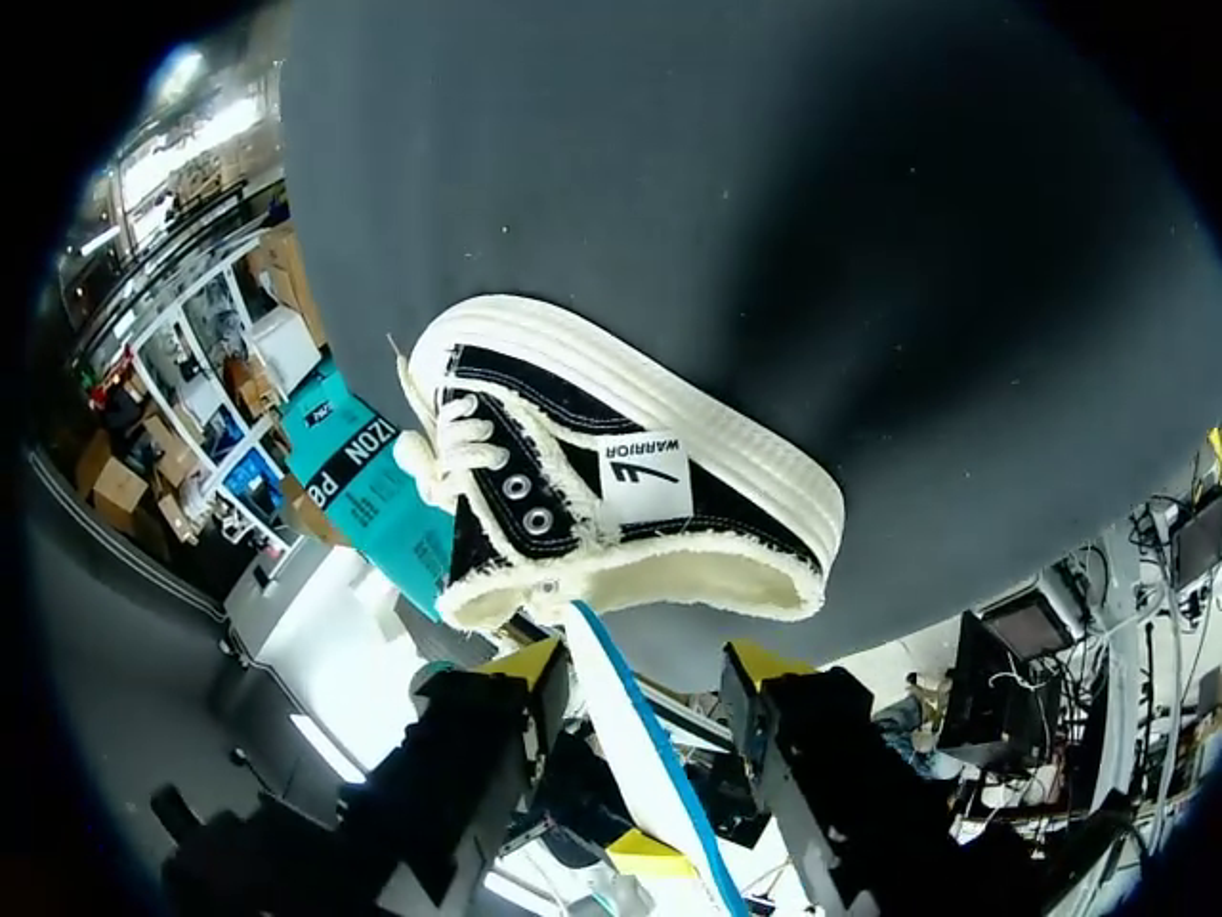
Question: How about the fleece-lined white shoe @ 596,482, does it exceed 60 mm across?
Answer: Yes

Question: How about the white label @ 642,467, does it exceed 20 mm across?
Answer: Yes

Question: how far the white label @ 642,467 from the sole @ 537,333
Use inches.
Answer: About 3.2 in

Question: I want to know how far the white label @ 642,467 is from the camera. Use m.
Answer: About 0.146 m

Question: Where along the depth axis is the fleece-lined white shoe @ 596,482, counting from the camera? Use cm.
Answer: About 14.8 cm

